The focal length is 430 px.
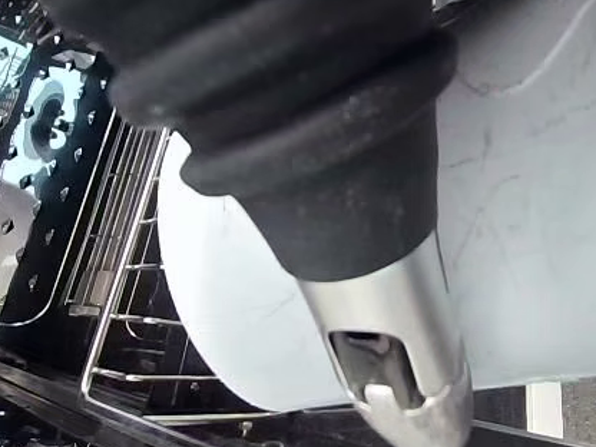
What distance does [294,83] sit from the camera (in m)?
0.05

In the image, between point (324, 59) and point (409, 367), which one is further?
point (409, 367)

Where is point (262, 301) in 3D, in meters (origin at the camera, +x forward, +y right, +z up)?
(0.095, -0.007, -0.017)

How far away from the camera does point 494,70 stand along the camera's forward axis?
72 millimetres

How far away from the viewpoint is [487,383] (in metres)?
0.09

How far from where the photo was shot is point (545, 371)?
86mm

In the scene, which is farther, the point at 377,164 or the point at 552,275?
the point at 552,275

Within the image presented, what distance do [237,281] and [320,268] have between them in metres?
0.03

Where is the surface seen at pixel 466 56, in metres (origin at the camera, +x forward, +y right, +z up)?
(0.073, 0.030, 0.030)

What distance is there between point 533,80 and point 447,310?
0.04 meters

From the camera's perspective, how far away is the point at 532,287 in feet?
0.26

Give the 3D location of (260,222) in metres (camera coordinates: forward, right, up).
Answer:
(0.067, -0.006, 0.000)

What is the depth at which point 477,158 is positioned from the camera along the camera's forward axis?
0.08 metres

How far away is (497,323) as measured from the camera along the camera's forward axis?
8.3 centimetres

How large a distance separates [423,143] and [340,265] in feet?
0.07

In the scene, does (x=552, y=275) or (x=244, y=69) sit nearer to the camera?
(x=244, y=69)

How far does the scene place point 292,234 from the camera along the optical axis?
0.216 feet

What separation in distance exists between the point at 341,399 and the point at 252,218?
0.06 meters

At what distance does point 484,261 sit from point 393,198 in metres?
0.03

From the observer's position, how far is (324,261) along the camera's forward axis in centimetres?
6.7

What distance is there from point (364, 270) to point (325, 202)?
0.044ft
